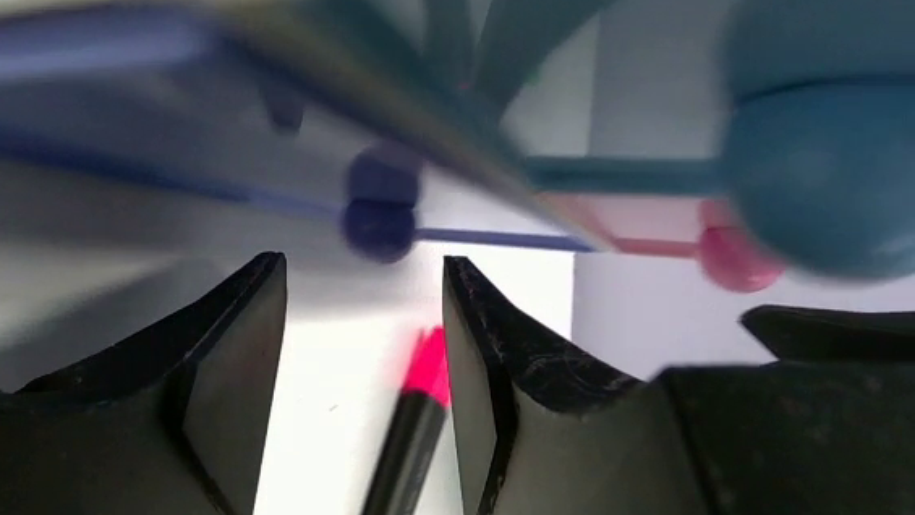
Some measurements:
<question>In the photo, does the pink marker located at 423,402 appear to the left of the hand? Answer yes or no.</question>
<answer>no</answer>
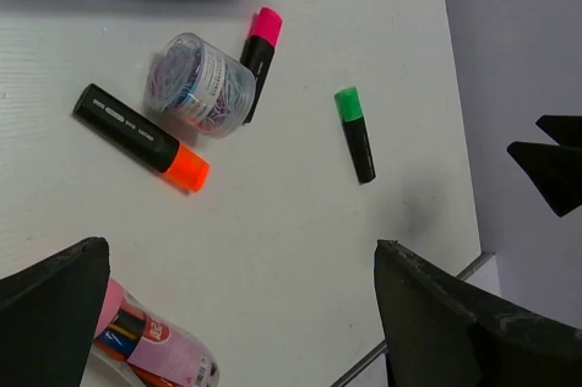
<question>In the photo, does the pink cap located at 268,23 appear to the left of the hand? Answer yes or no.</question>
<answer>no</answer>
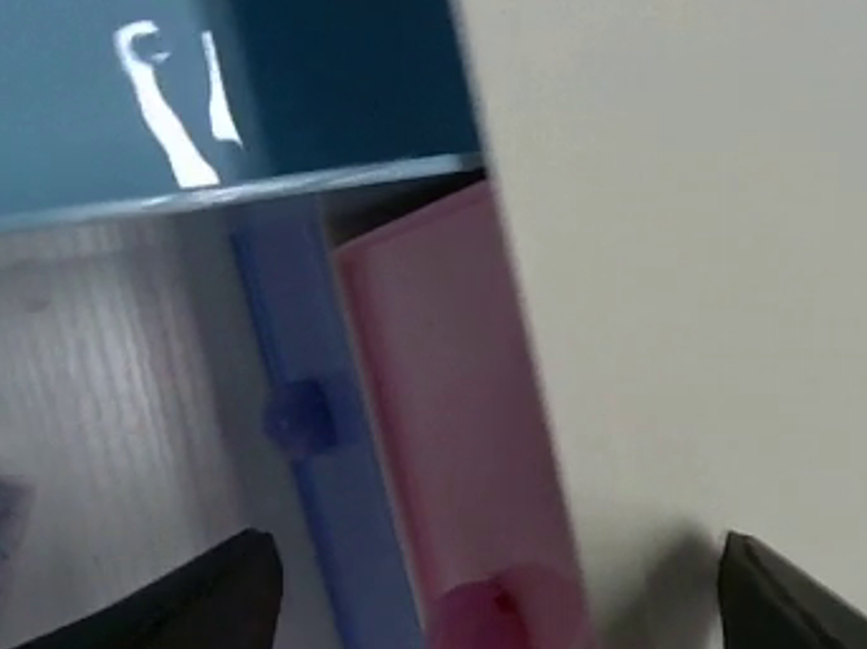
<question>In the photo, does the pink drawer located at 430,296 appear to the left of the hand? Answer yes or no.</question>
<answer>yes</answer>
